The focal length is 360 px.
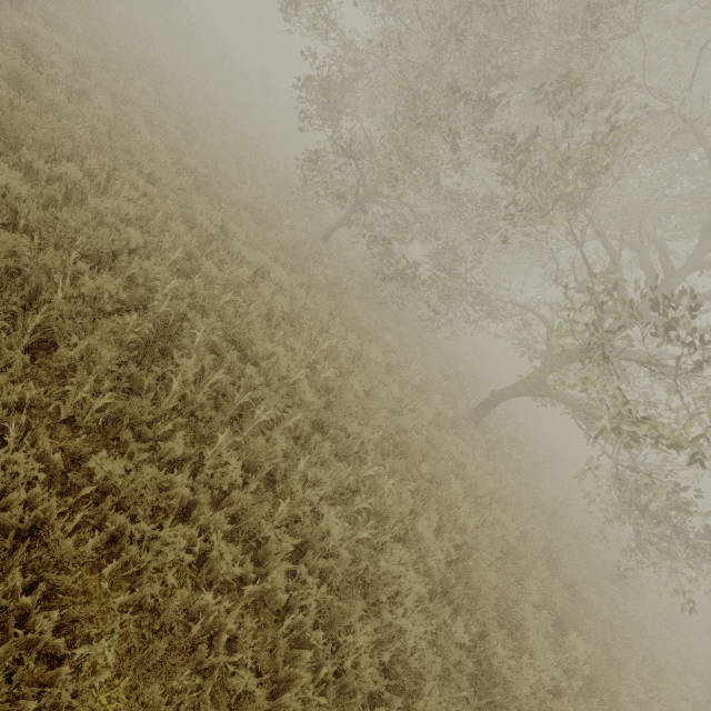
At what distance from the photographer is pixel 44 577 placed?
8.85 feet

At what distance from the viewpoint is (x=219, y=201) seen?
34.1 feet

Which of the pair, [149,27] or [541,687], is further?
[149,27]

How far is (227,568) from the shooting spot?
3547mm

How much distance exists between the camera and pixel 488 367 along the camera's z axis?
19234 mm

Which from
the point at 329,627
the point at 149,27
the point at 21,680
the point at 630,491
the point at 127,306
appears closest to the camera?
the point at 21,680

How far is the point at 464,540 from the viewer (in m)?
6.53

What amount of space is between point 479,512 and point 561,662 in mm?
2613

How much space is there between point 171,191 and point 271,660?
864 centimetres

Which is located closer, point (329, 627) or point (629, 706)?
point (329, 627)

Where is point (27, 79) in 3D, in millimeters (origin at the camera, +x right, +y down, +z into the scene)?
(-6215, -5227, 6730)

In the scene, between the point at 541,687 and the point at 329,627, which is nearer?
the point at 329,627

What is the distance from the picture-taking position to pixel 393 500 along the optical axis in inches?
225

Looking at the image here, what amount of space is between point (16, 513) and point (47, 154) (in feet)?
20.9

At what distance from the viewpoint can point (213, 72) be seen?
77.3 feet

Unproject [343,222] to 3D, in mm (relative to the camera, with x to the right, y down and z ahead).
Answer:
(-418, -4753, 12727)

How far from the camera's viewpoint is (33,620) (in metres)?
2.47

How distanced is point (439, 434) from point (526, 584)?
3334 millimetres

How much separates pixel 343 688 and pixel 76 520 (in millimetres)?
3056

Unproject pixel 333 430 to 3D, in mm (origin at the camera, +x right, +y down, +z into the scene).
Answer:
(-387, 1340, 6352)

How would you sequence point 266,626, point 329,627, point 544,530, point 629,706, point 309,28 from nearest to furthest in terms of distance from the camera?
point 266,626, point 329,627, point 629,706, point 544,530, point 309,28

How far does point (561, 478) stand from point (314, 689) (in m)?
12.9

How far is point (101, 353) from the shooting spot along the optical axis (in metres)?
3.87
